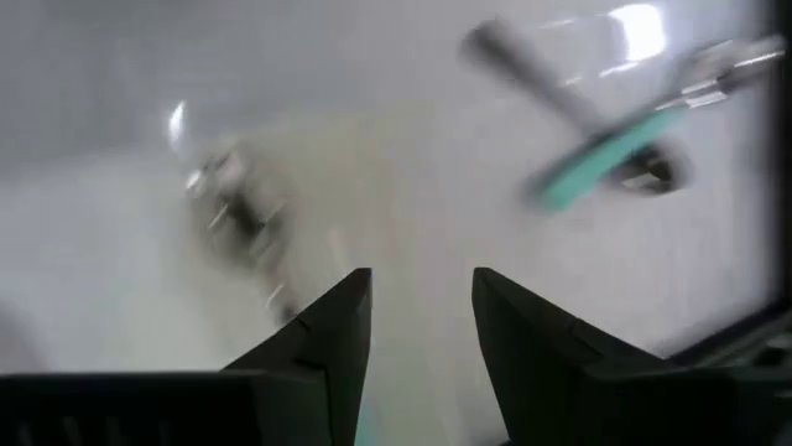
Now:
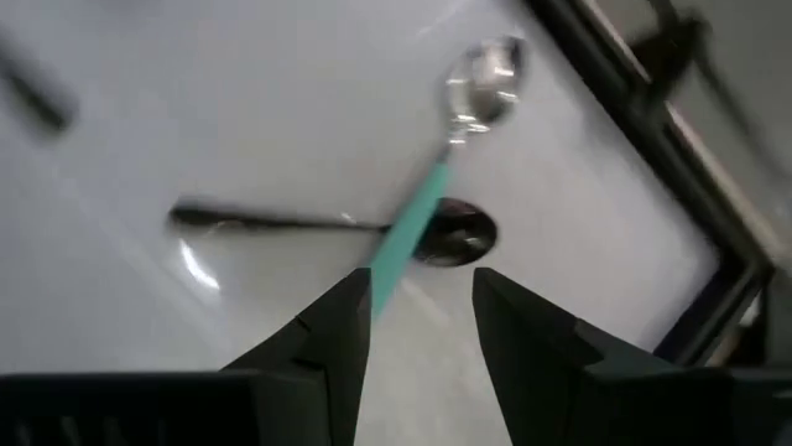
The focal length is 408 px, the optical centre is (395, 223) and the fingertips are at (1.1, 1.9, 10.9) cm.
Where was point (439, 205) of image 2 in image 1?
[643, 145]
